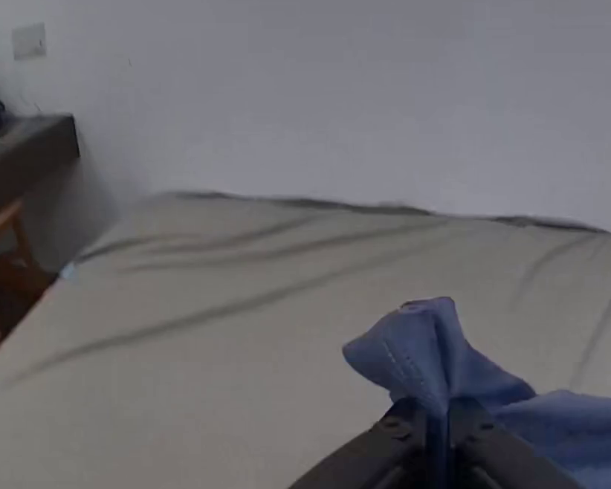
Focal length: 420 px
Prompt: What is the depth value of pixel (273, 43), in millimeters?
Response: 994 millimeters or so.

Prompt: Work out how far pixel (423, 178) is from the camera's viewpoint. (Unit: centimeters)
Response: 108.7 centimeters, roughly.

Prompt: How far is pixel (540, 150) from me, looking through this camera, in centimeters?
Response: Depth: 96.3 centimeters.

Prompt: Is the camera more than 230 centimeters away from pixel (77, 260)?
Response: No

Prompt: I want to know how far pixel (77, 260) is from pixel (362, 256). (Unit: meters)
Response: The distance is about 0.705 meters.

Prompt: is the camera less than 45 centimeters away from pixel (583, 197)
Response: No

